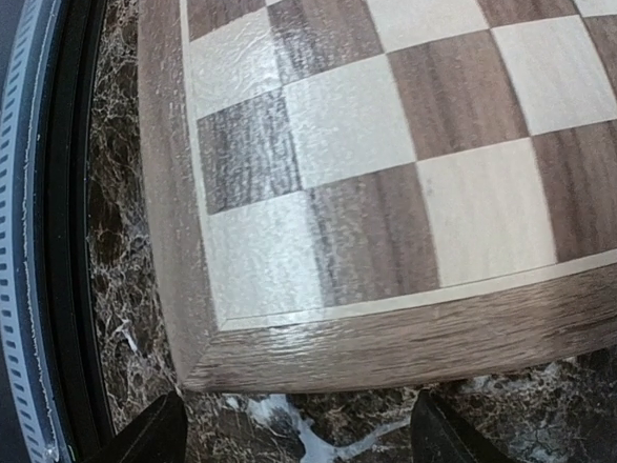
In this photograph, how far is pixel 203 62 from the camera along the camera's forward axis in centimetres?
10.5

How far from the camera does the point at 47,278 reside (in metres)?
0.168

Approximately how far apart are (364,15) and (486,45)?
0.112 ft

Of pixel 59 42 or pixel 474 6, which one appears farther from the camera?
pixel 59 42

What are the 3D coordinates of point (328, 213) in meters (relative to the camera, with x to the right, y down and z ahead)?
(0.005, -0.005, 0.090)

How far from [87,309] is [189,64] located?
128 millimetres

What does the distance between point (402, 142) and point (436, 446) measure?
7.9cm

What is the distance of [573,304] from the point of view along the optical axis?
6.9cm

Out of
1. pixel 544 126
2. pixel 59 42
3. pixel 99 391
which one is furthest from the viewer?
pixel 59 42

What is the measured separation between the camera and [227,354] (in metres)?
0.097

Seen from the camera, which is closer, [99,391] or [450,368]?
[450,368]

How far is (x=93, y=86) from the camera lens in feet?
0.522

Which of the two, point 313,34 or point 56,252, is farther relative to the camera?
point 56,252

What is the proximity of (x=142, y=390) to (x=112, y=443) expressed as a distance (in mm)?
89

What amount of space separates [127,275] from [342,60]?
12.4cm

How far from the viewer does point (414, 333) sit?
82 mm

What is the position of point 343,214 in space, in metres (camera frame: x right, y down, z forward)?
(0.009, -0.004, 0.089)

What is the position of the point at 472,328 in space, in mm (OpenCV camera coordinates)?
(39, 23, 78)

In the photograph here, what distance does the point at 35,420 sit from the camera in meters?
0.175

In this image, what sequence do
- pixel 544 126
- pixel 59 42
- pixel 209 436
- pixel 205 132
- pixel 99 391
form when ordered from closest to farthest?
1. pixel 544 126
2. pixel 205 132
3. pixel 209 436
4. pixel 99 391
5. pixel 59 42

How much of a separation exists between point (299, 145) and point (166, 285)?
0.194ft

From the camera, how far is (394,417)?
10.7 centimetres

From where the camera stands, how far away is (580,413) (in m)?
0.086
